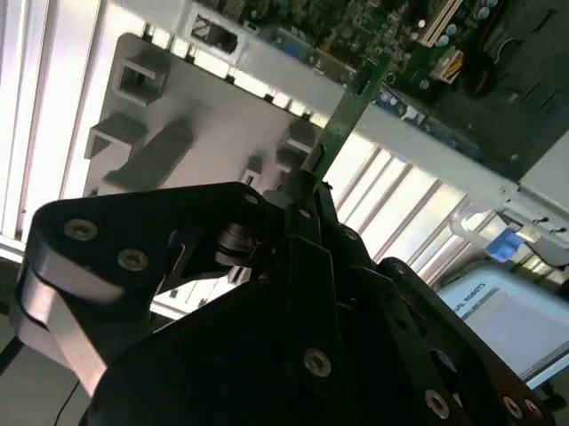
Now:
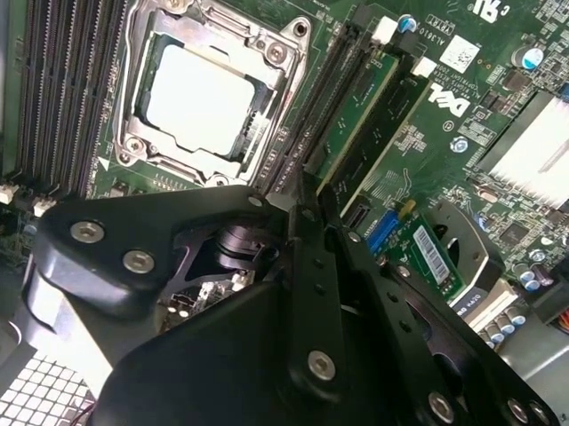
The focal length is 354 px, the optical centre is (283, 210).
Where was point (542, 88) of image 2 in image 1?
out of view
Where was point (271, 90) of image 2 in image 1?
out of view
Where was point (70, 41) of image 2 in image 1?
out of view
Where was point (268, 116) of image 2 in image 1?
out of view
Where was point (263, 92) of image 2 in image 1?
out of view
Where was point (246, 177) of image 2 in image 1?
out of view
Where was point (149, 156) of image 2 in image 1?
out of view
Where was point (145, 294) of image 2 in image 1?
on the gripper
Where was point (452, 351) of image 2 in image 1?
on the gripper
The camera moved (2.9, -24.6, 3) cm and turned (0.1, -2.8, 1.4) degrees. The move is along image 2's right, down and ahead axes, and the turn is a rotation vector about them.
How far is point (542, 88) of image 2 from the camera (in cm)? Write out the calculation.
Same point in image 1: out of view, so can't triangulate
Depth ~ 15.6 cm
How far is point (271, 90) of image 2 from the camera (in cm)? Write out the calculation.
Same point in image 1: out of view, so can't triangulate
Depth ~ 16.0 cm
